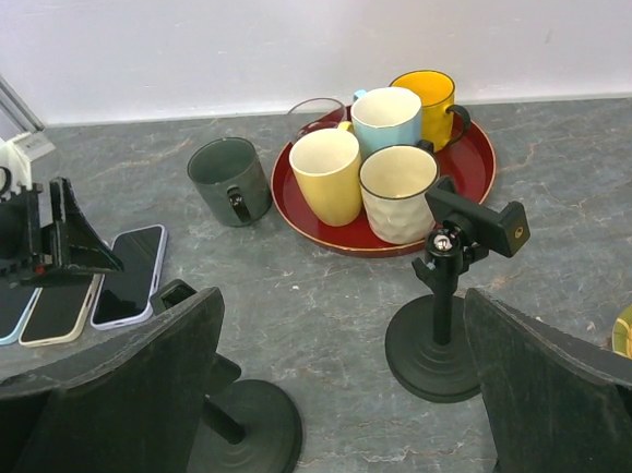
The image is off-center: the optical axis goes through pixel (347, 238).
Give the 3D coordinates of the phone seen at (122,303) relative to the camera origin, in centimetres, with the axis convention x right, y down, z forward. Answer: (-27.3, 7.9, 51.6)
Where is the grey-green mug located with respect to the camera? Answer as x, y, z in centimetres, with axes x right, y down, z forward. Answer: (-13.2, -6.7, 51.8)
